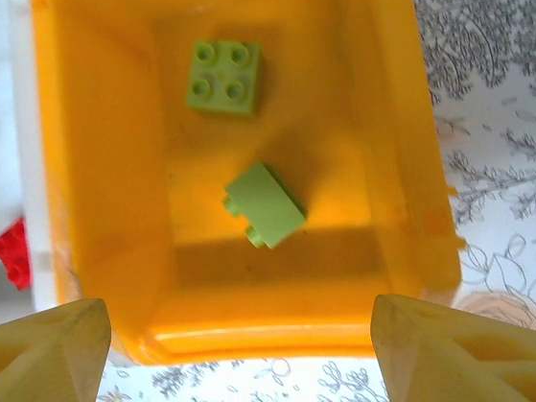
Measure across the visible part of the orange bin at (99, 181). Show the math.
Actual span ~ 12.0 cm
Edges: (45, 155), (437, 139)
Span in pixels = sqrt((437 - 45)**2 + (155 - 139)**2) = 392 px
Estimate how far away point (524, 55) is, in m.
0.163
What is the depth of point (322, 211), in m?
0.178
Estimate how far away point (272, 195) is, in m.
0.152
